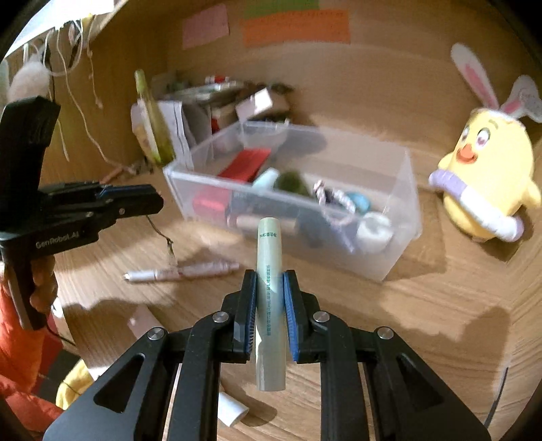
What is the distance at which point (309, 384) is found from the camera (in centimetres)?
12.1

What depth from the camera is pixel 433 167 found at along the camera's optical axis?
0.276m

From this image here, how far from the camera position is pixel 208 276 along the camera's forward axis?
20.1 cm

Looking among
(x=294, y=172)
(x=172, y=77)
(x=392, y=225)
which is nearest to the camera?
(x=392, y=225)

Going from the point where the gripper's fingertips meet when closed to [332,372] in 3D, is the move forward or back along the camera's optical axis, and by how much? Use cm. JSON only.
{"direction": "back", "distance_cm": 7.9}

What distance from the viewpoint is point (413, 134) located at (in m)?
0.266

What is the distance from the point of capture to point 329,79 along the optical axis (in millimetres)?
285

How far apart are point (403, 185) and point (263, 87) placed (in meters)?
0.281

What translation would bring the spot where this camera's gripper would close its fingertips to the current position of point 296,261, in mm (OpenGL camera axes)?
(29, 1, -77)

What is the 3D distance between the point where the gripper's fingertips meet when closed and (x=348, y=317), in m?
0.085

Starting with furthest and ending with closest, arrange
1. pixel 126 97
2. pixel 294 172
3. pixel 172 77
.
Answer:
pixel 172 77
pixel 126 97
pixel 294 172

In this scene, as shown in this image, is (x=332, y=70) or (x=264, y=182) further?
(x=332, y=70)

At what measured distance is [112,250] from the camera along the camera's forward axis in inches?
9.42

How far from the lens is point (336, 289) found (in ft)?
0.584

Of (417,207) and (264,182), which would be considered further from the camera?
(264,182)

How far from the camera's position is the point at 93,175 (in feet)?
1.174

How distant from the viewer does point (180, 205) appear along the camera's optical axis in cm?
24.9

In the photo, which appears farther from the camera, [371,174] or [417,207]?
[371,174]

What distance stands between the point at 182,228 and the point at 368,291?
0.748 feet

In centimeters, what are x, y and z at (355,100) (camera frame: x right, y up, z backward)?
(14.9, 21.1, -28.7)

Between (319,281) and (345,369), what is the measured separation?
13.9 centimetres

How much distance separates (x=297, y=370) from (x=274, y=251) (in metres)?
0.097

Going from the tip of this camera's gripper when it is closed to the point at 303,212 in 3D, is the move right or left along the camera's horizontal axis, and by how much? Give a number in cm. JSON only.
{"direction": "right", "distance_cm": 2.7}

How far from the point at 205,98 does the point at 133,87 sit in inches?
11.30

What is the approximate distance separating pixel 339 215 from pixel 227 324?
106 mm

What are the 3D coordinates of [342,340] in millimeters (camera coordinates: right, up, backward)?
(27, -41, -63)

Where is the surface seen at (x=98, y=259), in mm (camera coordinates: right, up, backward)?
(-244, -50, -228)
